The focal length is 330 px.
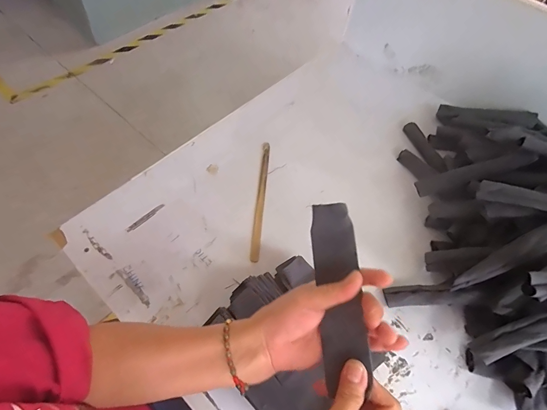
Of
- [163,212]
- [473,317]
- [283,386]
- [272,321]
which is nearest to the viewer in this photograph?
[272,321]

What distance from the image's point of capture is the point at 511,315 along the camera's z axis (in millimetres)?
494

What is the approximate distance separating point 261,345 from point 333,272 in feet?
0.331

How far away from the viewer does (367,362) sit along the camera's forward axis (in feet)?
1.002

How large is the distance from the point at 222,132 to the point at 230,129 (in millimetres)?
20

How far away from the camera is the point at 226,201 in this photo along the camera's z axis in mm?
638

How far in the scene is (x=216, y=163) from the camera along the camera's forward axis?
2.252 feet

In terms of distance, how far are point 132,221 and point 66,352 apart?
12.27 inches

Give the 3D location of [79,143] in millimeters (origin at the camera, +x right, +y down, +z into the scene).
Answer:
(-1114, -351, 1855)

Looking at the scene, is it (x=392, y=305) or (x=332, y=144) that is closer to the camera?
(x=392, y=305)

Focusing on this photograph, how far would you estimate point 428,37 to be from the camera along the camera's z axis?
2.621 feet

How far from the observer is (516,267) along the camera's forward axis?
51.1 cm

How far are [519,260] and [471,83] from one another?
0.482 metres

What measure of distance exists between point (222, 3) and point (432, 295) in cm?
255.9

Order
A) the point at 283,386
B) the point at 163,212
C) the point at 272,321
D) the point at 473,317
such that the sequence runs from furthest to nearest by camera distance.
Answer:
the point at 163,212
the point at 473,317
the point at 283,386
the point at 272,321

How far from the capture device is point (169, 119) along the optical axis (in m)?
2.170

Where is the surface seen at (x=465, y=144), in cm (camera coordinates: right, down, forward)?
(37.4, -11.9, 66.6)

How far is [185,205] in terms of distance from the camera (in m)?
0.622

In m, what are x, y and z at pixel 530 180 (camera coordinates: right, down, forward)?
(0.424, -0.040, 0.567)

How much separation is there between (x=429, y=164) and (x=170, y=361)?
609 millimetres

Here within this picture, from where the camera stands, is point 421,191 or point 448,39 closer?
point 421,191

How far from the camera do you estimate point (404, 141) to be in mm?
766
